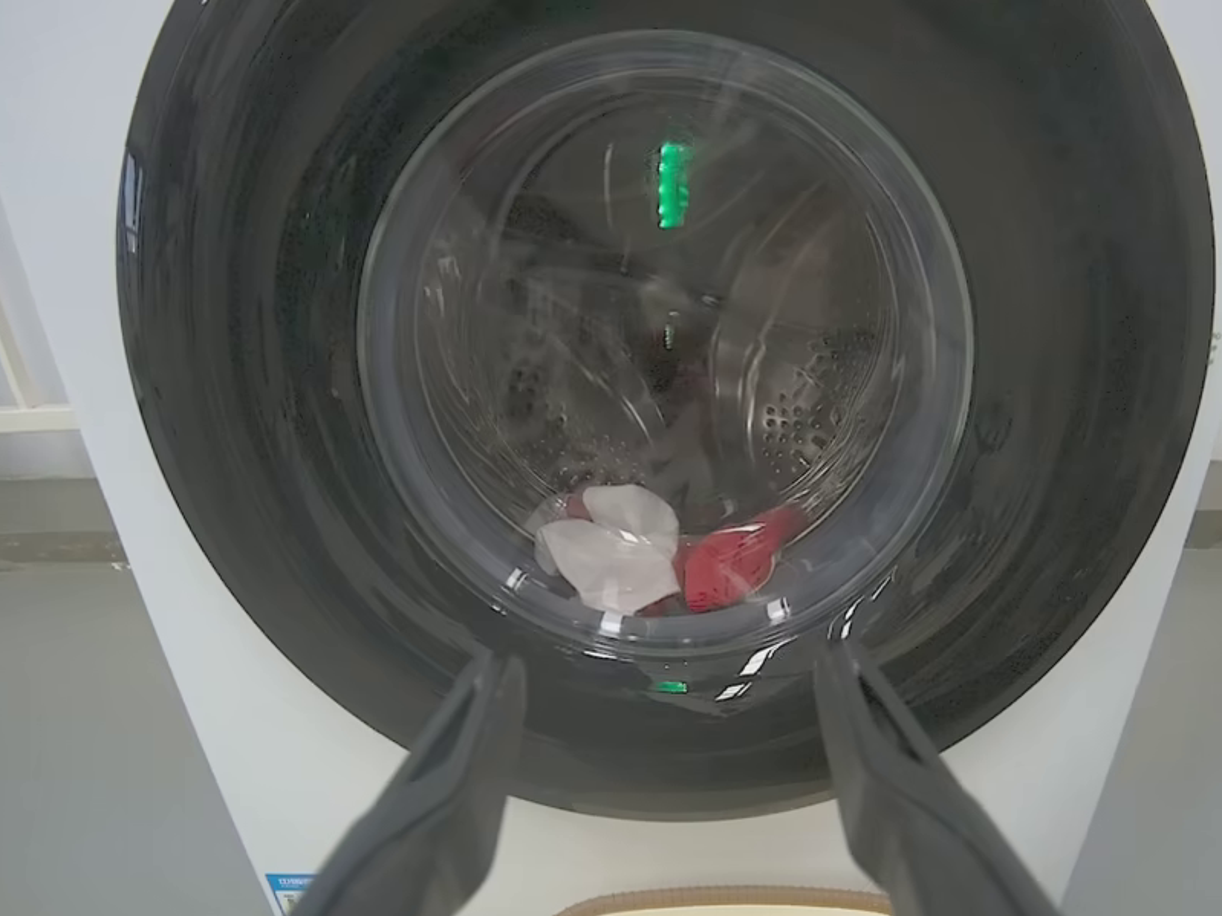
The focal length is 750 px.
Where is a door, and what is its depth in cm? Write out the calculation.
Location: (248, 461)
Endpoints: (139, 410), (1193, 410)
Size in the image = 1193 - 139 = 1054 px
Real size ≈ 45.6 cm
Distance from the camera = focal length · real size / size in the image = 750 · 45.6 / 1054 = 32.4 cm
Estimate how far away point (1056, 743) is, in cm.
46.0
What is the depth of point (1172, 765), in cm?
75.1
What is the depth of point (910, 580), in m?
0.38
